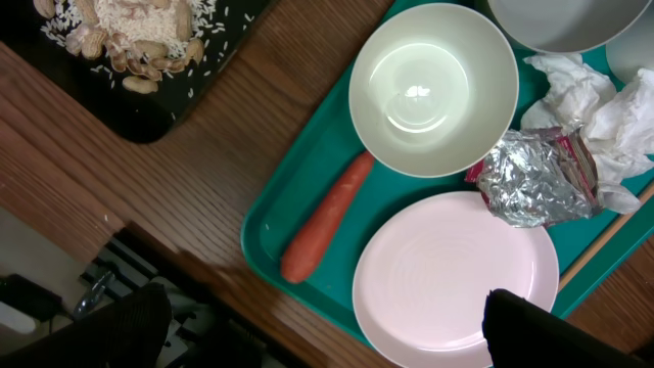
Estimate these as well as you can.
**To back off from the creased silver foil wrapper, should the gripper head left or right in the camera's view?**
left

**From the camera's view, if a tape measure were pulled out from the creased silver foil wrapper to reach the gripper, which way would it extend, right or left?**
left

